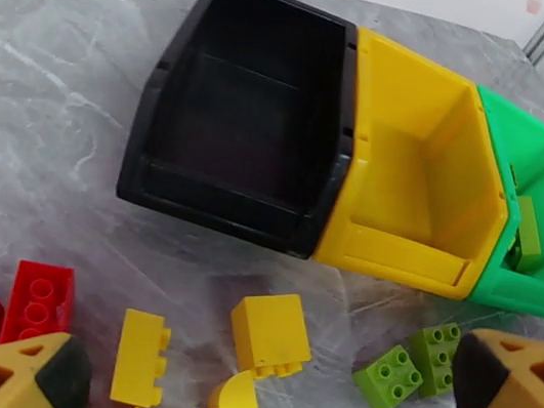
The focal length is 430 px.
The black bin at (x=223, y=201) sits 15.4 cm from the gripper's fingertips.
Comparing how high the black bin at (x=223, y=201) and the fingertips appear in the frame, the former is higher.
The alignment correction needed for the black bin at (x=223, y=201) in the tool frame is 2.9 cm left and 5.1 cm down.
